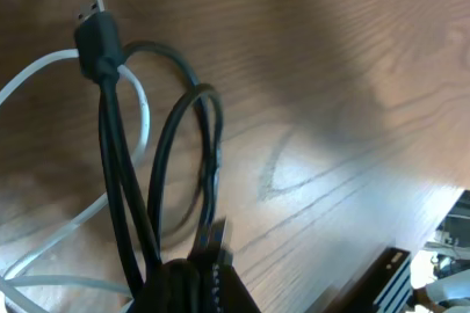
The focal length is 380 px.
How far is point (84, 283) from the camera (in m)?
0.178
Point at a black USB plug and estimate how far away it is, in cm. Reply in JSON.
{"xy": [96, 33], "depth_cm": 12.3}
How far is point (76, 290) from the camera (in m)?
0.175
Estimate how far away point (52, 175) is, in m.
0.161
